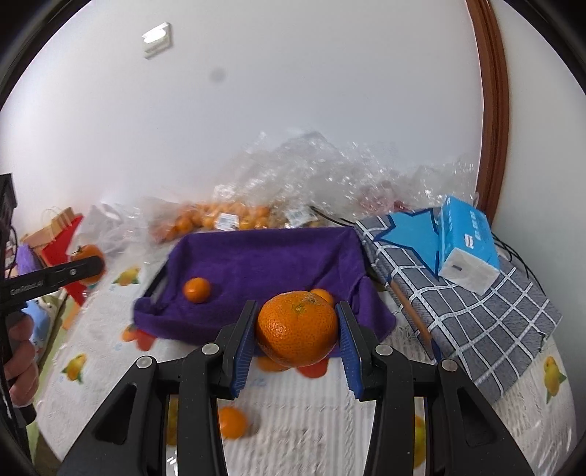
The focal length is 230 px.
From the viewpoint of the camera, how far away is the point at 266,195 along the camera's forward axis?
18.71 inches

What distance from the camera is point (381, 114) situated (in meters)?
0.400

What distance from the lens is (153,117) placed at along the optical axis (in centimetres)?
42.0

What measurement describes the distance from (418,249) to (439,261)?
0.038 meters

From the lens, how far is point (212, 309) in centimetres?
30.0

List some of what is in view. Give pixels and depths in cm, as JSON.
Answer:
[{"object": "purple-towelled tray", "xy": [256, 256], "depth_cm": 38.9}]

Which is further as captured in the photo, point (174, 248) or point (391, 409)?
point (174, 248)

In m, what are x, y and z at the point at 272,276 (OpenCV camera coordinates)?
(-0.037, 0.041, 0.343)

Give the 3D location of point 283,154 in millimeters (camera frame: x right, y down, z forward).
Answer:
(-29, -208, 462)

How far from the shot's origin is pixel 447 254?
0.816 feet

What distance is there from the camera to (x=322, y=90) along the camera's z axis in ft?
1.262

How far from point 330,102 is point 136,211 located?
45.6 cm

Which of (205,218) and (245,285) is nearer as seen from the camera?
(245,285)

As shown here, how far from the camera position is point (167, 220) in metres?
0.448

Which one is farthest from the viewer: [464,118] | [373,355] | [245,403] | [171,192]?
[171,192]

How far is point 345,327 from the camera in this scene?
0.313ft

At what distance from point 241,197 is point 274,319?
433 millimetres

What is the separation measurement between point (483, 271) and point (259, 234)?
14.26 inches
